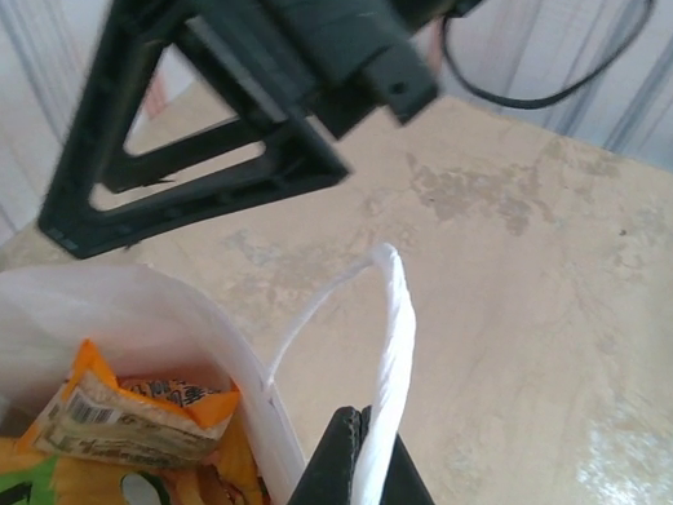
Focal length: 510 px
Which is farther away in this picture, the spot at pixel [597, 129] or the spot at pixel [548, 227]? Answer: the spot at pixel [597, 129]
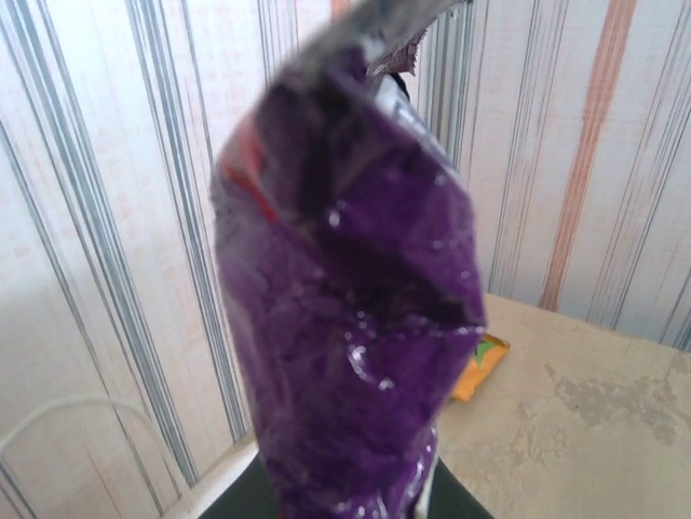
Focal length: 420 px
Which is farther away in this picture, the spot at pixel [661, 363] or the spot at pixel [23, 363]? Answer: the spot at pixel [661, 363]
